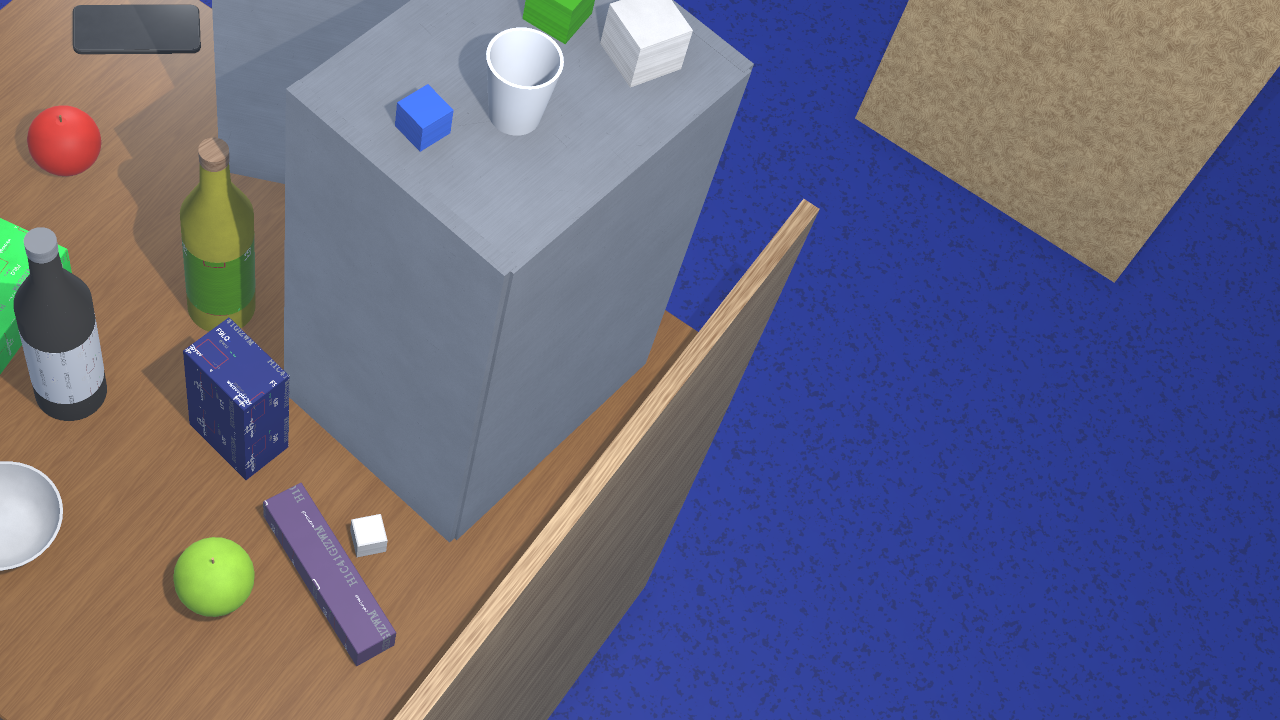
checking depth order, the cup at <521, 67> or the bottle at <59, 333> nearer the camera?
the cup
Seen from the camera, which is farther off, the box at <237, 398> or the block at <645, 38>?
the box
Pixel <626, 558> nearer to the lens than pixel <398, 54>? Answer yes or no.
no
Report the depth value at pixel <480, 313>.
156 cm
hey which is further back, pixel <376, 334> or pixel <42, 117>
pixel <42, 117>
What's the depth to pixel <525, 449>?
193 cm
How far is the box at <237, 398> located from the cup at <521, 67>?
50 cm
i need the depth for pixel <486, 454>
181 cm
